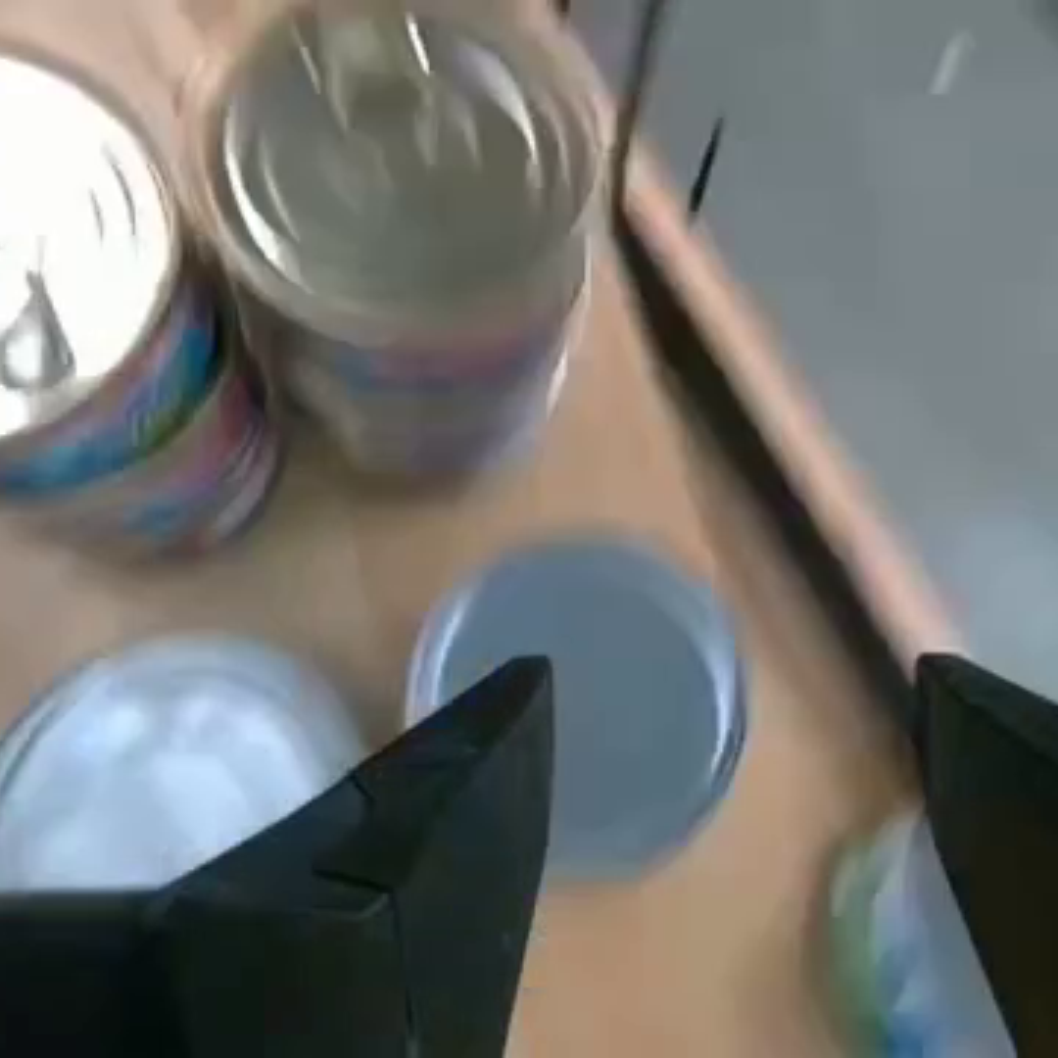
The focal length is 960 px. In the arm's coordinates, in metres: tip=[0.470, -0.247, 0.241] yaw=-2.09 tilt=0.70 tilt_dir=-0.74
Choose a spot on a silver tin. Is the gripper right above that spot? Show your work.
Silver tin: at (586, 601)
Going straight down, the gripper lands at: (614, 767)
Error right in the image ≈ -0.007 m
Error up in the image ≈ 0.037 m
Image right, in the arm's axes = (cos(yaw), sin(yaw)) = (cos(-2.09), sin(-2.09)) = (-0.496, -0.868)
Image up, in the arm's axes = (-sin(yaw), cos(yaw)) = (0.868, -0.496)
Move = error right * image right + error up * image up = -0.007 * (-0.496, -0.868) + 0.037 * (0.868, -0.496) = (0.036, -0.012) m
Goal = tip + move = (0.470, -0.247) + (0.036, -0.012) = (0.506, -0.259) m
Distance to move = sqrt(0.036^2 + (-0.012)^2) = 0.038 m
Lined up (within 0.02 m)? 0.038 >= 0.02, so no
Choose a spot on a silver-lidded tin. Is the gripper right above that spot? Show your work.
Silver-lidded tin: at (401, 133)
Going straight down, the gripper lands at: (614, 767)
Error right in the image ≈ -0.055 m
Error up in the image ≈ 0.128 m
Image right, in the arm's axes = (cos(yaw), sin(yaw)) = (cos(-2.09), sin(-2.09)) = (-0.496, -0.868)
Image up, in the arm's axes = (-sin(yaw), cos(yaw)) = (0.868, -0.496)
Move = error right * image right + error up * image up = -0.055 * (-0.496, -0.868) + 0.128 * (0.868, -0.496) = (0.138, -0.016) m
Goal = tip + move = (0.470, -0.247) + (0.138, -0.016) = (0.608, -0.263) m
Distance to move = sqrt(0.138^2 + (-0.016)^2) = 0.139 m
Lined up (within 0.02 m)? 0.139 >= 0.02, so no
